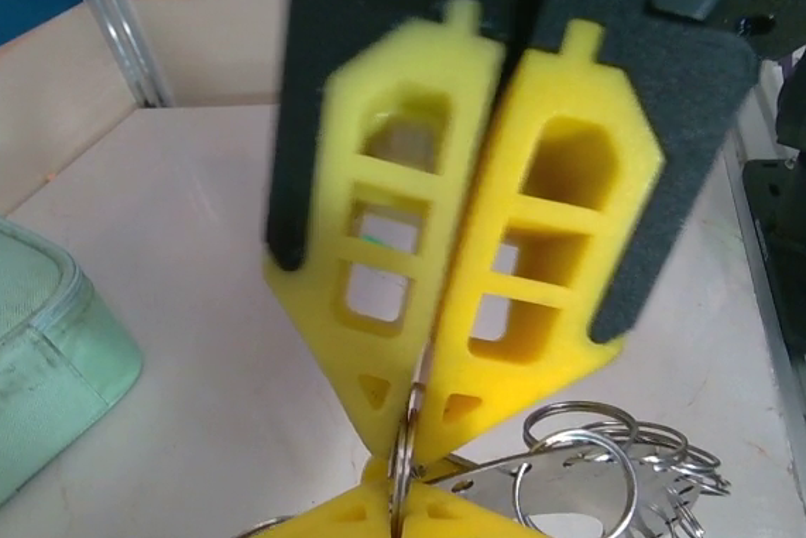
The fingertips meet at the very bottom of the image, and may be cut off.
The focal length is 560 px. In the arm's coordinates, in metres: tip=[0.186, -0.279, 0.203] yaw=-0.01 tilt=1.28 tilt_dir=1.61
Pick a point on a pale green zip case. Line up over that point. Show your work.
Pale green zip case: pixel (7, 380)
Going straight down, the gripper lands at: (398, 515)
Error right in the picture ≈ -0.240 m
Error up in the picture ≈ 0.155 m
Picture right, in the arm's axes = (cos(yaw), sin(yaw)) = (cos(-0.01), sin(-0.01)) = (1.000, -0.010)
Picture up, in the arm's axes = (-sin(yaw), cos(yaw)) = (0.010, 1.000)
Move = error right × picture right + error up × picture up = -0.240 × (1.000, -0.010) + 0.155 × (0.010, 1.000) = (-0.238, 0.157) m
Target = tip + move = (0.186, -0.279) + (-0.238, 0.157) = (-0.052, -0.122) m
Distance to move = √((-0.238)² + 0.157²) = 0.285 m
Lined up to begin with (within 0.02 m)? 0.285 ≥ 0.02, so no
